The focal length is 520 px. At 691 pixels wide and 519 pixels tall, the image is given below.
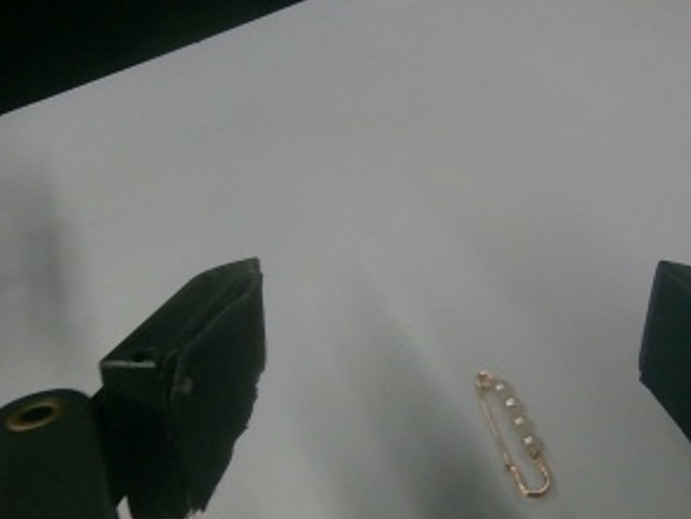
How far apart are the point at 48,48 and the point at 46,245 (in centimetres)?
16.4

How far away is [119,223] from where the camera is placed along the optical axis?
0.789 feet

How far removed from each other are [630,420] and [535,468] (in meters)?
0.031

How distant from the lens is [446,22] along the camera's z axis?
0.297 metres

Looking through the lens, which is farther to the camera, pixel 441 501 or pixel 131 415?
pixel 441 501

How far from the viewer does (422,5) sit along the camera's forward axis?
0.315m

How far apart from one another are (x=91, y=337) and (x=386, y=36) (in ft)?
0.727

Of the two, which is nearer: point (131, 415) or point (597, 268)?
point (131, 415)

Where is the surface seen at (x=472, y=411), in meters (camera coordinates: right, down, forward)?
(0.038, 0.046, 0.151)

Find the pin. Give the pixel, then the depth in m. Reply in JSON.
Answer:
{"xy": [514, 434], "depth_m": 0.144}

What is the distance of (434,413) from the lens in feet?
0.504

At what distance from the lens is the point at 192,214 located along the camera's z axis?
9.22 inches

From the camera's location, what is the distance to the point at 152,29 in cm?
35.1

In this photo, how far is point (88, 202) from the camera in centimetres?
25.5

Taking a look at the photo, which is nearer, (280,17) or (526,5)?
(526,5)

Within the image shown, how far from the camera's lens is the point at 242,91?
292mm

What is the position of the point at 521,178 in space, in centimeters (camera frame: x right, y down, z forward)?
(7.3, -3.3, 20.6)

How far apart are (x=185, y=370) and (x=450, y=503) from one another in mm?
98
